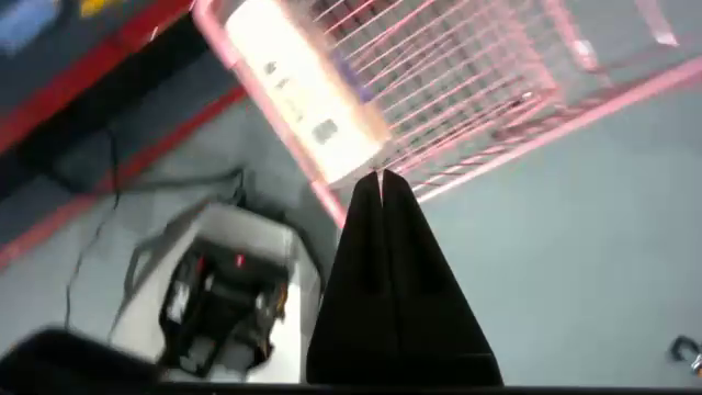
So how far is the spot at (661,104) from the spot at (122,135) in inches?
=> ~63 in
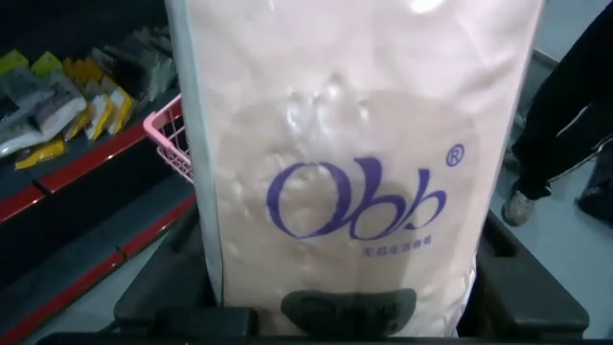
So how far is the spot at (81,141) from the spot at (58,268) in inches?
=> ~20 in
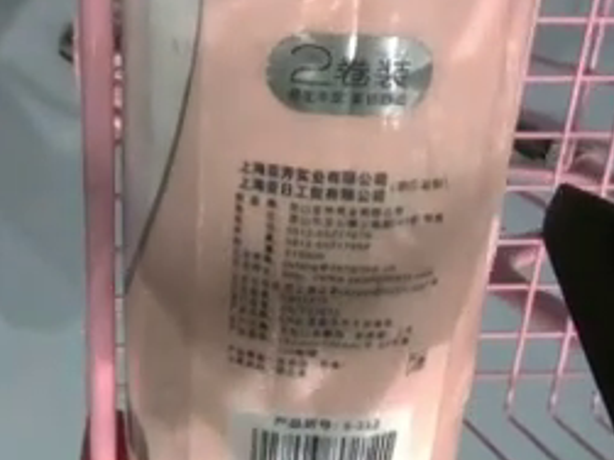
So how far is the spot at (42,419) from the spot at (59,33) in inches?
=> ~19 in
